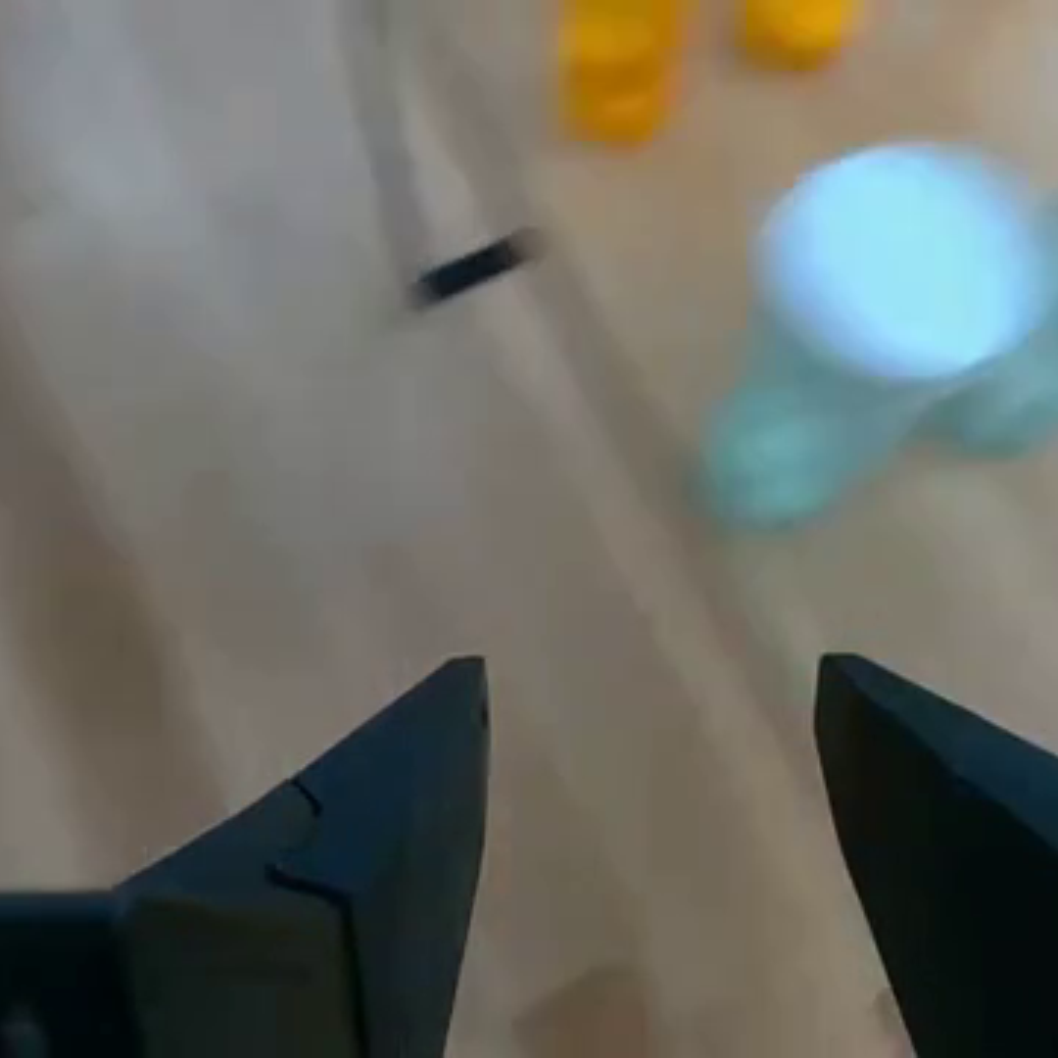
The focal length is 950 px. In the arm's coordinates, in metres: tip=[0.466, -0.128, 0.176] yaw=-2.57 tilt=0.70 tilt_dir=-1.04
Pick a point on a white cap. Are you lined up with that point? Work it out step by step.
White cap: at (900, 274)
Spot straight below the gripper: (593, 796)
Gap right in the image: about 0.020 m
Gap up in the image: about 0.036 m
Image right, in the arm's axes = (cos(yaw), sin(yaw)) = (cos(-2.57), sin(-2.57)) = (-0.841, -0.541)
Image up, in the arm's axes = (-sin(yaw), cos(yaw)) = (0.541, -0.841)
Move = gap right * image right + gap up * image up = 0.020 * (-0.841, -0.541) + 0.036 * (0.541, -0.841) = (0.003, -0.041) m
Target = tip + move = (0.466, -0.128) + (0.003, -0.041) = (0.469, -0.169) m
Length of the move = sqrt(0.003^2 + (-0.041)^2) = 0.041 m
Lined up (within 0.02 m)? 0.041 >= 0.02, so no
